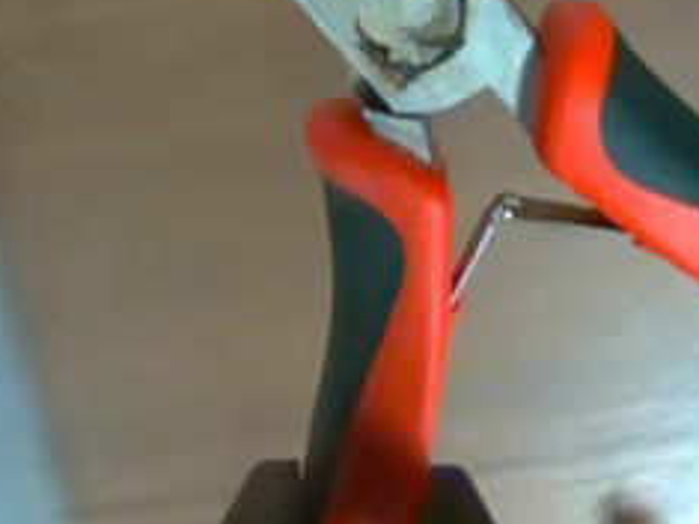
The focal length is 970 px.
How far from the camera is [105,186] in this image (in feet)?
1.007

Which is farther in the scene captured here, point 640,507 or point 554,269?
point 640,507

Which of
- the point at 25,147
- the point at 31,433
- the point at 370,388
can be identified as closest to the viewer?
the point at 370,388

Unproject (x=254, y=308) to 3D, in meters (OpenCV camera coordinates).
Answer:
(-0.031, 0.014, 0.316)

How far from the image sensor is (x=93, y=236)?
1.021 ft

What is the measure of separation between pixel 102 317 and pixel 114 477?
0.183 ft

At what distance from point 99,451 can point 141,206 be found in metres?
0.085

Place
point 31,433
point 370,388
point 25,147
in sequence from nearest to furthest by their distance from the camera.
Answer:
point 370,388, point 25,147, point 31,433

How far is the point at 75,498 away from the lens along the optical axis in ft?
1.098

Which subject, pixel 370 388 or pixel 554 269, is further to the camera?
pixel 554 269

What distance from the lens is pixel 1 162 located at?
12.03 inches

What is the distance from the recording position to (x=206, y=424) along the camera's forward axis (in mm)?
327

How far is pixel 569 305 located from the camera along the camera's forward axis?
0.314 metres

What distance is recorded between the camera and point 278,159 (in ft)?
0.994

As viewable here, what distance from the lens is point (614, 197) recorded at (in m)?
0.082

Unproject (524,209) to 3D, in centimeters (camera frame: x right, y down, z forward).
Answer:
(5.5, -1.7, 30.3)

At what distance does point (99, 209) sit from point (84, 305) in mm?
32

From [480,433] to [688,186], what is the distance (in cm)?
25.3

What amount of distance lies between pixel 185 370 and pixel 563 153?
25.5cm

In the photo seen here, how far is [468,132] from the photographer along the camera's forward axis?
0.299m

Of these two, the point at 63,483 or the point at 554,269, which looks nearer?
the point at 554,269

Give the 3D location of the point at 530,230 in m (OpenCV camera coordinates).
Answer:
(0.058, -0.010, 0.308)
